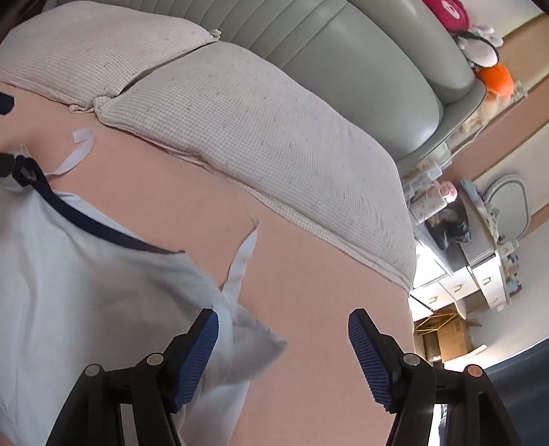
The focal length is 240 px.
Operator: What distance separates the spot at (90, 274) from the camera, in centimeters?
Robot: 13.7
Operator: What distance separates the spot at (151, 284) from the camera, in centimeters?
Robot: 16.5
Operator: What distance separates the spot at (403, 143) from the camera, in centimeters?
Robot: 60.9
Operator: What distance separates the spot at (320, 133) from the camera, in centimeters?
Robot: 41.9
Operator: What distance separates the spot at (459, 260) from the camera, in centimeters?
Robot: 75.1
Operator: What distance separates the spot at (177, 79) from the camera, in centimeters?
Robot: 27.2
